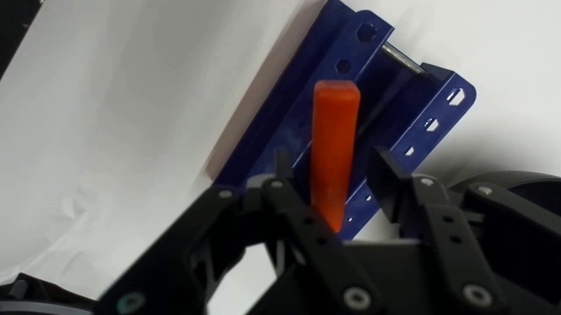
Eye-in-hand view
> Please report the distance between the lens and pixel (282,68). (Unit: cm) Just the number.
24.7
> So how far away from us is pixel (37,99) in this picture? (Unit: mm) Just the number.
258
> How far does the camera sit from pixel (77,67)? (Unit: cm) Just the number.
25.0
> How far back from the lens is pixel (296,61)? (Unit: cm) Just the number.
24.3
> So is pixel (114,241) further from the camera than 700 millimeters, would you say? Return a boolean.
false
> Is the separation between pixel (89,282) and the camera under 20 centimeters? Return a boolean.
false
